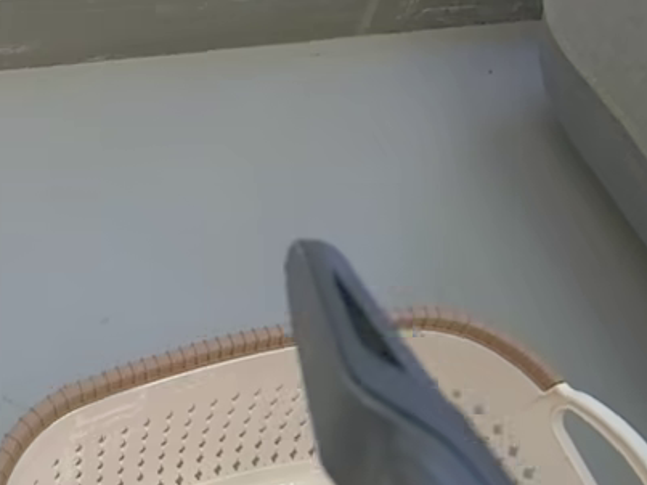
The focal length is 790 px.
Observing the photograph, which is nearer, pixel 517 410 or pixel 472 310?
pixel 517 410

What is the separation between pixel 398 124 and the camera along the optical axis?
71.6 centimetres

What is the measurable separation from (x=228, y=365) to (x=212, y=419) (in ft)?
0.181

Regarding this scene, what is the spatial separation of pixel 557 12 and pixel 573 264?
192mm

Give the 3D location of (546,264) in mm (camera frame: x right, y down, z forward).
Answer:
(164, 15, 667)

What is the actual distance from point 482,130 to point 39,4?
39.5 centimetres

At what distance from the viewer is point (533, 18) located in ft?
2.778

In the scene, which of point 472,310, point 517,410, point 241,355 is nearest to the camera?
point 241,355

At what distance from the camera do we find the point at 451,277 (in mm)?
633

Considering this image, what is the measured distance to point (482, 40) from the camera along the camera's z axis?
0.815 meters

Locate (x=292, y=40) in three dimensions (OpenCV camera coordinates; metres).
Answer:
(-0.028, -0.187, 0.736)

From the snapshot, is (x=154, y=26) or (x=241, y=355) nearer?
(x=241, y=355)

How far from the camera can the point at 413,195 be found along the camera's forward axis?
0.670 metres

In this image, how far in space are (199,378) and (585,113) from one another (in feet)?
1.334

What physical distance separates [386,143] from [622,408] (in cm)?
26.2

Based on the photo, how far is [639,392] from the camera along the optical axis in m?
0.618

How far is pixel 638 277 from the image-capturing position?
68.1cm

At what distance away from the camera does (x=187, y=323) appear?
538 millimetres

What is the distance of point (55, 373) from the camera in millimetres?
485

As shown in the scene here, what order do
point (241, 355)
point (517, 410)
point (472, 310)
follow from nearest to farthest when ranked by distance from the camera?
point (241, 355), point (517, 410), point (472, 310)

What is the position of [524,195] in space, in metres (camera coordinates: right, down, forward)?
(0.157, -0.040, 0.704)

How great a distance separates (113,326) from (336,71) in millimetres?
339
